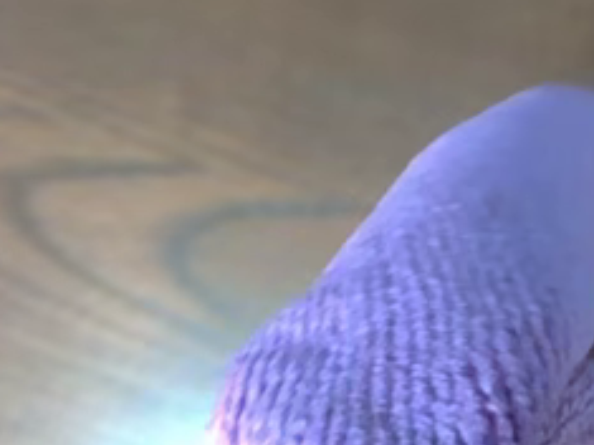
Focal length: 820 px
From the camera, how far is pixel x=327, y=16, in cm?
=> I'd estimate 42.6 cm.
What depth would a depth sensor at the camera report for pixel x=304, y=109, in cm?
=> I'd say 42.0 cm.
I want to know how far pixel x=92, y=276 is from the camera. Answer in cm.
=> 43.9 cm, roughly.
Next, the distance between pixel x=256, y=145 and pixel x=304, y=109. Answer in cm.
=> Around 3.0 cm, point to point.
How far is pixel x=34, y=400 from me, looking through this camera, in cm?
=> About 43.6 cm.
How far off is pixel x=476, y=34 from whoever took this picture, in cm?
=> Depth: 39.9 cm.
